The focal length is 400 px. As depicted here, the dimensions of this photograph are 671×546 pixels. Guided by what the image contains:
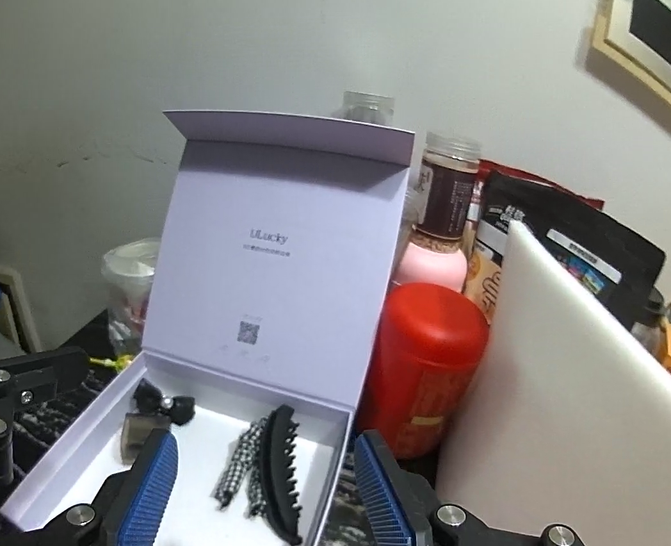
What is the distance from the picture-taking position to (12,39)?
1.563ft

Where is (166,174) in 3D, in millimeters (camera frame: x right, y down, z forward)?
(-250, -157, 550)

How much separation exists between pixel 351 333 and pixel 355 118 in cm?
24.5

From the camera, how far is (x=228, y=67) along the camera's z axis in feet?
1.53

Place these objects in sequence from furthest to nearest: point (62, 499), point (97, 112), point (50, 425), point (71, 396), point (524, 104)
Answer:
point (97, 112) > point (524, 104) > point (71, 396) > point (50, 425) > point (62, 499)

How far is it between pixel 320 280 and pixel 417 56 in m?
0.30

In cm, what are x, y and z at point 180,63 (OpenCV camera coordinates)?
(-20.1, -30.6, 47.5)

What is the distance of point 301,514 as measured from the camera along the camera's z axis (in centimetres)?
28.6

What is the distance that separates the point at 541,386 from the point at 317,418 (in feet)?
0.69

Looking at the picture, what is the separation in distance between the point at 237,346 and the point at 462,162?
27.9 cm

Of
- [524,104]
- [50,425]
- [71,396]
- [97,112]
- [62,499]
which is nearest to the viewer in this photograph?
[62,499]

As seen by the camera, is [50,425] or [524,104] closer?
[50,425]

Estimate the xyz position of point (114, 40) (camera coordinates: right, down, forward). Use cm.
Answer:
(-31.7, -38.2, 46.9)

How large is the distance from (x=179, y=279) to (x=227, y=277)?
0.05 metres

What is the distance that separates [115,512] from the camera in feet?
0.20

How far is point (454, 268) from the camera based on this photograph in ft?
1.32

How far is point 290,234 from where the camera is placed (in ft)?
1.16

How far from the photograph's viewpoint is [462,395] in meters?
0.33

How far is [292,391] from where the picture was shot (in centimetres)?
34.3

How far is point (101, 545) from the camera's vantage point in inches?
2.09

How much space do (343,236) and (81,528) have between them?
30.9cm

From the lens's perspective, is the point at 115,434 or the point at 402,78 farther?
the point at 402,78

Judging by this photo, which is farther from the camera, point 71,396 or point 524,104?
point 524,104
